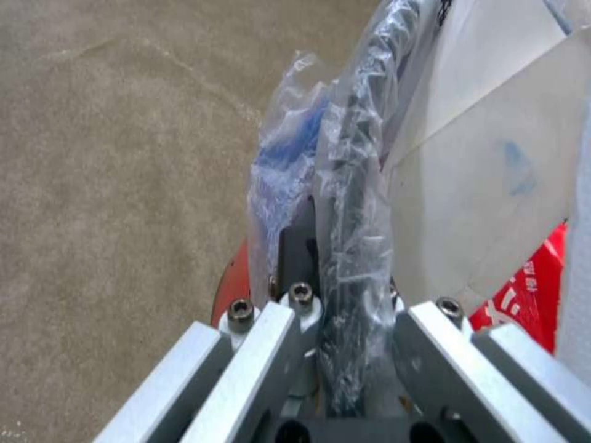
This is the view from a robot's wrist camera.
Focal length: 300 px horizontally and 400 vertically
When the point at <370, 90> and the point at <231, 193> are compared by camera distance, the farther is the point at <231, 193>.
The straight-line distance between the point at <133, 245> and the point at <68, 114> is 284 mm.
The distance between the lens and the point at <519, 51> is 130 mm.
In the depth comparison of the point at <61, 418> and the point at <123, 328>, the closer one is the point at <61, 418>.
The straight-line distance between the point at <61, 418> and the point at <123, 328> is 106 mm.
